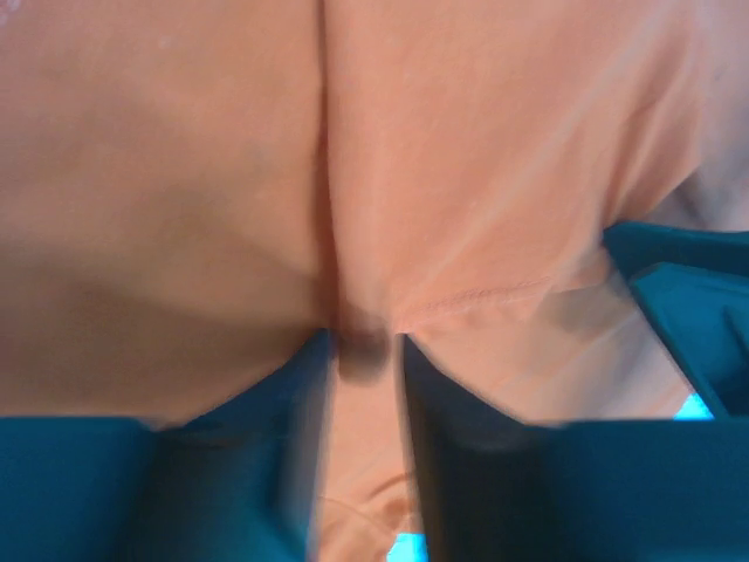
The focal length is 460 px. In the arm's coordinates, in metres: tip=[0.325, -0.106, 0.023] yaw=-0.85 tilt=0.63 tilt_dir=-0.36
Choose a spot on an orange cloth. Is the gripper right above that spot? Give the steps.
Orange cloth: at (238, 176)
Going straight down, the gripper lands at: (355, 335)
Gap right in the picture ≈ -0.029 m
Gap up in the picture ≈ 0.059 m
Picture right, in the arm's axes = (cos(yaw), sin(yaw)) = (cos(-0.85), sin(-0.85)) = (0.660, -0.751)
Picture up, in the arm's axes = (-sin(yaw), cos(yaw)) = (0.751, 0.660)
Move = gap right × picture right + gap up × picture up = -0.029 × (0.660, -0.751) + 0.059 × (0.751, 0.660) = (0.025, 0.061) m
Goal = tip + move = (0.325, -0.106) + (0.025, 0.061) = (0.350, -0.045) m
Length of the move = √(0.025² + 0.061²) = 0.066 m
Lined up (within 0.02 m)? 0.066 ≥ 0.02, so no
